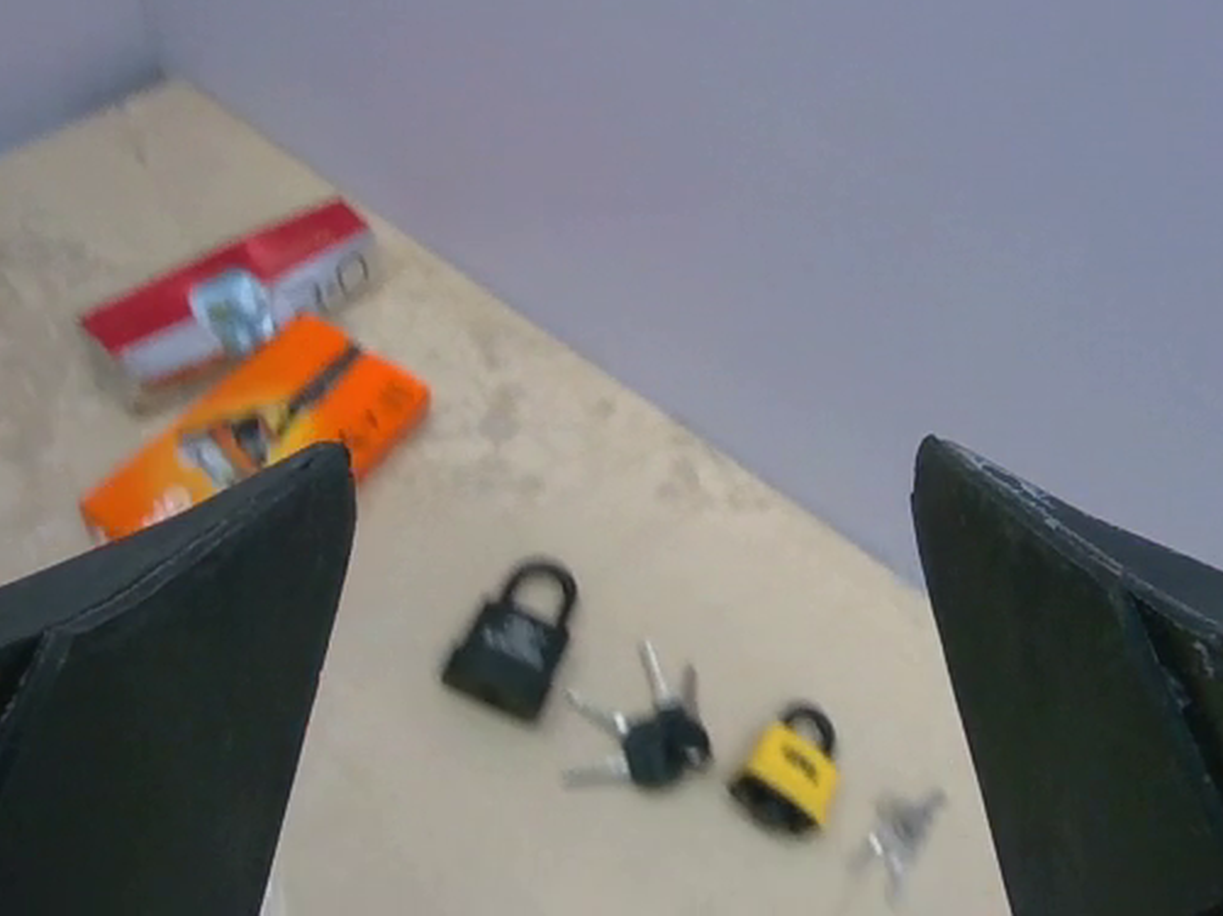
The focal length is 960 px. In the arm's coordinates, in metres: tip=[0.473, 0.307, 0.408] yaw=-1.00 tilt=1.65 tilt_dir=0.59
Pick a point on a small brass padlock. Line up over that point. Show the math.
Small brass padlock: at (785, 783)
Where the gripper would land: below the picture
Error right in the picture ≈ 0.154 m
Error up in the picture ≈ 0.088 m
Picture right, in the arm's axes = (cos(yaw), sin(yaw)) = (cos(-1.00), sin(-1.00)) = (0.540, -0.841)
Picture up, in the arm's axes = (-sin(yaw), cos(yaw)) = (0.841, 0.540)
Move = error right · picture right + error up · picture up = 0.154 · (0.540, -0.841) + 0.088 · (0.841, 0.540) = (0.157, -0.082) m
Goal = tip + move = (0.473, 0.307) + (0.157, -0.082) = (0.630, 0.225) m
Distance to move = √(0.157² + (-0.082)²) = 0.177 m
Lined up already (within 0.02 m)? 0.177 ≥ 0.02, so no
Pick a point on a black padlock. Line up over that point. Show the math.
Black padlock: at (505, 661)
Where the gripper would land: below the picture
Error right in the picture ≈ 0.007 m
Error up in the picture ≈ 0.137 m
Picture right, in the arm's axes = (cos(yaw), sin(yaw)) = (cos(-1.00), sin(-1.00)) = (0.540, -0.841)
Picture up, in the arm's axes = (-sin(yaw), cos(yaw)) = (0.841, 0.540)
Move = error right · picture right + error up · picture up = 0.007 · (0.540, -0.841) + 0.137 · (0.841, 0.540) = (0.119, 0.068) m
Goal = tip + move = (0.473, 0.307) + (0.119, 0.068) = (0.592, 0.375) m
Distance to move = √(0.119² + 0.068²) = 0.137 m
Lined up already (within 0.02 m)? 0.137 ≥ 0.02, so no
